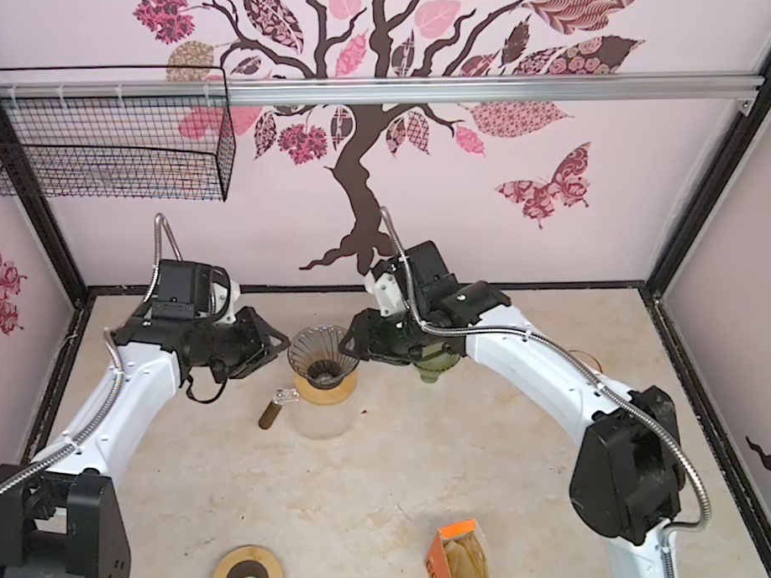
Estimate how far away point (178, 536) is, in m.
0.913
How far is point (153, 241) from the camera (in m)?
0.709
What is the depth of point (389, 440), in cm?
102.1
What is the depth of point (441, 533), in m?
0.804
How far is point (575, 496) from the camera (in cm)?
60.2
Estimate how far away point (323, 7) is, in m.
0.868
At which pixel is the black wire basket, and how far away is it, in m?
(152, 150), 0.812 m
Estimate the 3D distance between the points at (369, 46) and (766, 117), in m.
0.637
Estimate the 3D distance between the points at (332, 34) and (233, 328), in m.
0.465
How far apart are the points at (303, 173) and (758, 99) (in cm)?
73.3
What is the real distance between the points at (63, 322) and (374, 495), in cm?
72.6
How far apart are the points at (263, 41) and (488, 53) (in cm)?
34.0
